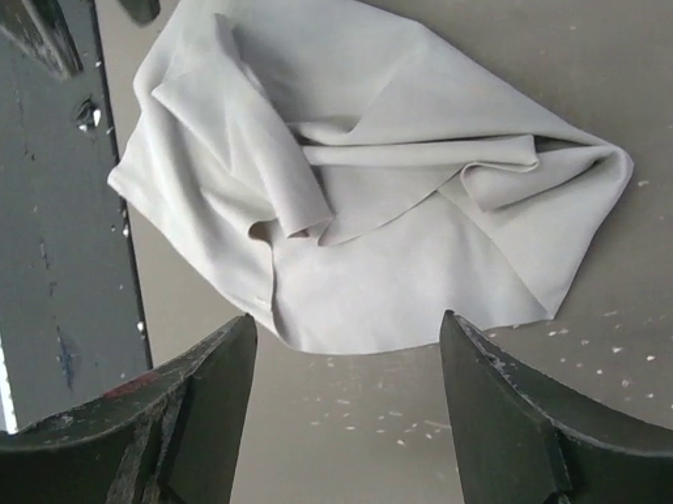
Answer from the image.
Which one is closer to the lens, the spot at <161, 59> or the spot at <600, 1>, in this image?
Answer:
The spot at <600, 1>.
depth from camera for the spot at <218, 102>
Answer in inches.
Answer:
Roughly 10 inches.
How much distance lies between the spot at <161, 59> and the spot at <600, 1>, point to point, in inches?
Answer:
Roughly 8 inches.
What's the camera's distance to the spot at <476, 4>, in inches?
Answer:
Roughly 8 inches.
